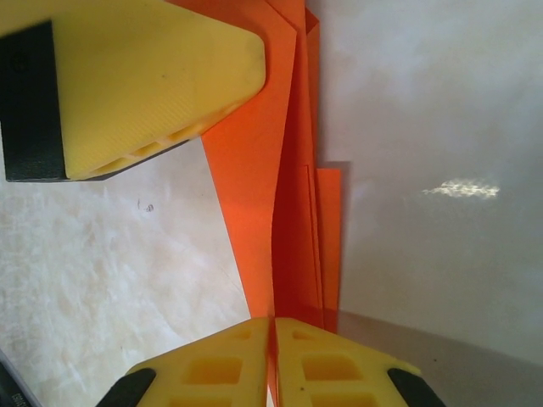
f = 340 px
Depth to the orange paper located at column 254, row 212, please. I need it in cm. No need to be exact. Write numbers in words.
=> ten centimetres
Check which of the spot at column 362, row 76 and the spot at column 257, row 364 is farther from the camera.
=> the spot at column 362, row 76
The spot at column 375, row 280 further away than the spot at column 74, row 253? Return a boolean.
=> false
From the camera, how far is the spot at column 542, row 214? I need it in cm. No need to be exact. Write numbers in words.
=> six centimetres
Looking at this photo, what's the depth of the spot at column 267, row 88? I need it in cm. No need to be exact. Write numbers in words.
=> nine centimetres
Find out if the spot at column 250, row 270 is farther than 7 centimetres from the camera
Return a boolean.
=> true
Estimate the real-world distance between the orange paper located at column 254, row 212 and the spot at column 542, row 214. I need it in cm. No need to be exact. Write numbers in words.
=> seven centimetres
